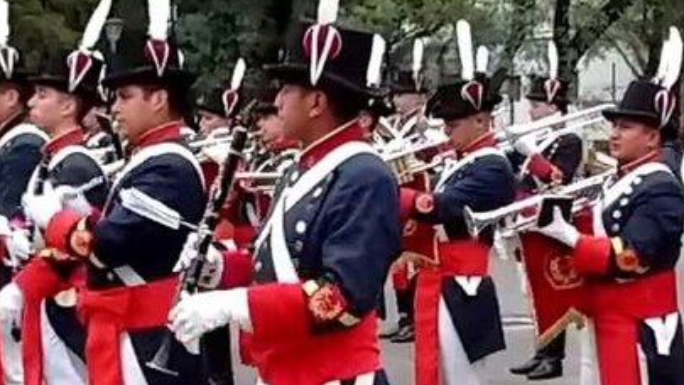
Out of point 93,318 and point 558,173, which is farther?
point 558,173

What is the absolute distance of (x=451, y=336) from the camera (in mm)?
8287

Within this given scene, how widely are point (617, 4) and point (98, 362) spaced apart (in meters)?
29.3

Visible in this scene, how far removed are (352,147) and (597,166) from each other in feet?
21.2

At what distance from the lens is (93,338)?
660cm

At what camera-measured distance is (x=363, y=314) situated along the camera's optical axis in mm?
4956

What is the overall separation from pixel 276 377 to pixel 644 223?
8.31 ft

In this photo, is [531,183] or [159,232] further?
[531,183]

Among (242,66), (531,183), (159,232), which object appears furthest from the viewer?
(242,66)

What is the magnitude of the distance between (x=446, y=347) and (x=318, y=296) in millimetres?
3516

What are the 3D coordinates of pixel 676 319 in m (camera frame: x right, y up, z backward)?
(1.30, -0.50, -7.47)

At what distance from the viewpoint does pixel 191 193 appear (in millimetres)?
6402

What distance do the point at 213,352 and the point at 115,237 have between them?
561 centimetres

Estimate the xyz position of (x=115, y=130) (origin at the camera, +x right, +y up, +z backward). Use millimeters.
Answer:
(-880, 241, -7321)

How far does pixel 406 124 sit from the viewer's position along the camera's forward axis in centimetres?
1074

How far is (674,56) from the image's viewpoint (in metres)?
8.24

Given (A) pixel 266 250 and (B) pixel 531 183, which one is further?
(B) pixel 531 183

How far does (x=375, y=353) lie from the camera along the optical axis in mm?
5205

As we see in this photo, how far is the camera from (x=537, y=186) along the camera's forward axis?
11.0 metres

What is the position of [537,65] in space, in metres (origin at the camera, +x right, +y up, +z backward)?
(3.40, 2.22, -33.44)

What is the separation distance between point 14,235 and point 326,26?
305 cm

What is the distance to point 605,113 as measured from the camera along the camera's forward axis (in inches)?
309

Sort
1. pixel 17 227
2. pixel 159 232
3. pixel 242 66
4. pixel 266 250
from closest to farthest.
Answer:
pixel 266 250 → pixel 159 232 → pixel 17 227 → pixel 242 66
